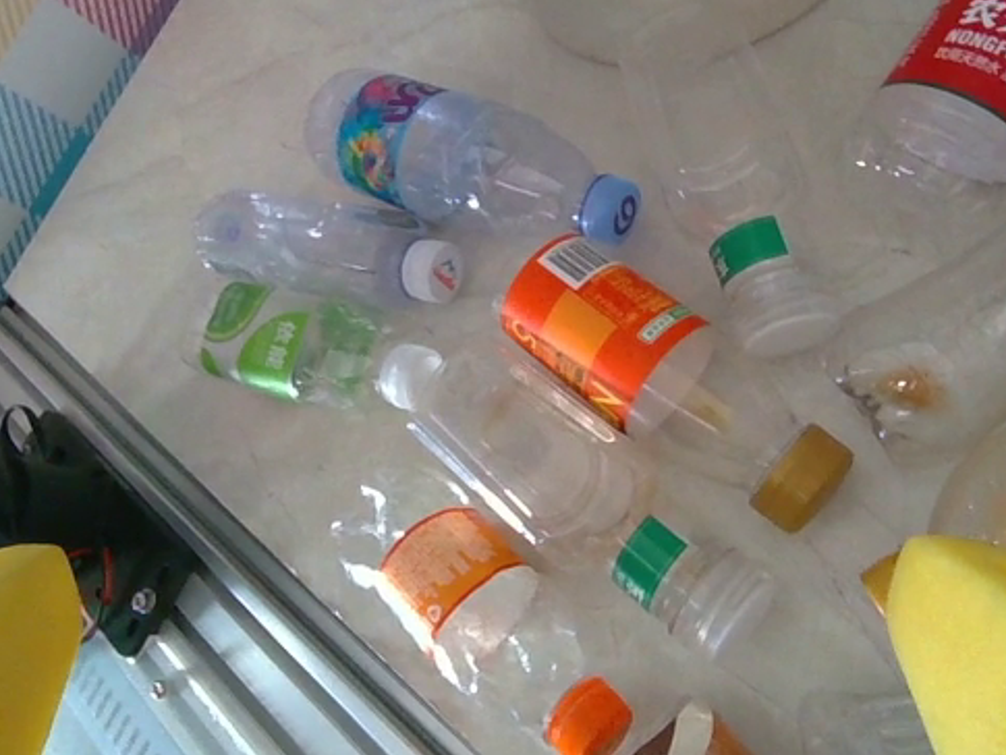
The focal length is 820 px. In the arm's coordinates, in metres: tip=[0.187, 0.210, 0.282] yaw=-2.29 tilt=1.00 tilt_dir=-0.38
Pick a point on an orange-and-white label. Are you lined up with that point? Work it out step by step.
Orange-and-white label: pixel (446, 573)
Spot straight below the gripper: (809, 642)
Gap right in the picture ≈ -0.130 m
Gap up in the picture ≈ 0.028 m
Picture right, in the arm's axes = (cos(yaw), sin(yaw)) = (cos(-2.29), sin(-2.29)) = (-0.659, -0.752)
Picture up, in the arm's axes = (-sin(yaw), cos(yaw)) = (0.752, -0.659)
Move = gap right × picture right + gap up × picture up = -0.130 × (-0.659, -0.752) + 0.028 × (0.752, -0.659) = (0.107, 0.079) m
New position = tip + move = (0.187, 0.210) + (0.107, 0.079) = (0.294, 0.289) m
Length of the move = √(0.107² + 0.079²) = 0.133 m
Lined up (within 0.02 m)? 0.133 ≥ 0.02, so no
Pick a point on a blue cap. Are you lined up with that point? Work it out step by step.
Blue cap: pixel (610, 208)
Spot straight below the gripper: (809, 642)
Gap right in the picture ≈ -0.048 m
Gap up in the picture ≈ 0.182 m
Picture right, in the arm's axes = (cos(yaw), sin(yaw)) = (cos(-2.29), sin(-2.29)) = (-0.659, -0.752)
Picture up, in the arm's axes = (-sin(yaw), cos(yaw)) = (0.752, -0.659)
Move = gap right × picture right + gap up × picture up = -0.048 × (-0.659, -0.752) + 0.182 × (0.752, -0.659) = (0.168, -0.084) m
New position = tip + move = (0.187, 0.210) + (0.168, -0.084) = (0.355, 0.126) m
Length of the move = √(0.168² + (-0.084)²) = 0.188 m
Lined up (within 0.02 m)? 0.188 ≥ 0.02, so no
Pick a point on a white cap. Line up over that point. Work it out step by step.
White cap: pixel (432, 270)
Spot straight below the gripper: (809, 642)
Gap right in the picture ≈ -0.145 m
Gap up in the picture ≈ 0.176 m
Picture right, in the arm's axes = (cos(yaw), sin(yaw)) = (cos(-2.29), sin(-2.29)) = (-0.659, -0.752)
Picture up, in the arm's axes = (-sin(yaw), cos(yaw)) = (0.752, -0.659)
Move = gap right × picture right + gap up × picture up = -0.145 × (-0.659, -0.752) + 0.176 × (0.752, -0.659) = (0.228, -0.007) m
New position = tip + move = (0.187, 0.210) + (0.228, -0.007) = (0.415, 0.203) m
Length of the move = √(0.228² + (-0.007)²) = 0.228 m
Lined up before moving (within 0.02 m)? 0.228 ≥ 0.02, so no
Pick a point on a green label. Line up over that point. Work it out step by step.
Green label: pixel (287, 343)
Spot straight below the gripper: (809, 642)
Gap right in the picture ≈ -0.223 m
Gap up in the picture ≈ 0.146 m
Picture right, in the arm's axes = (cos(yaw), sin(yaw)) = (cos(-2.29), sin(-2.29)) = (-0.659, -0.752)
Picture up, in the arm's axes = (-sin(yaw), cos(yaw)) = (0.752, -0.659)
Move = gap right × picture right + gap up × picture up = -0.223 × (-0.659, -0.752) + 0.146 × (0.752, -0.659) = (0.257, 0.071) m
New position = tip + move = (0.187, 0.210) + (0.257, 0.071) = (0.444, 0.281) m
Length of the move = √(0.257² + 0.071²) = 0.267 m
Lined up before moving (within 0.02 m)? 0.267 ≥ 0.02, so no
